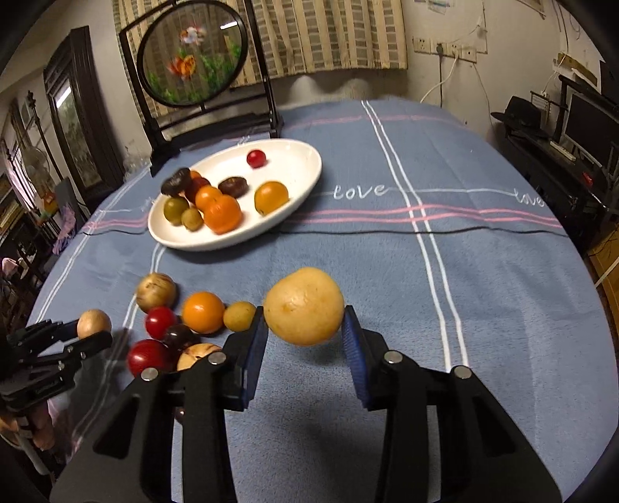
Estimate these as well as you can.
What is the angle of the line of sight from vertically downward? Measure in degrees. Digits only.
43
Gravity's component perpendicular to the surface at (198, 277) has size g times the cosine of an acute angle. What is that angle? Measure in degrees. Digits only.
0
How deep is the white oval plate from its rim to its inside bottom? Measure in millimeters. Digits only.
30
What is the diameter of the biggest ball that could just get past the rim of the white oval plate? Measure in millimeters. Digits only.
241
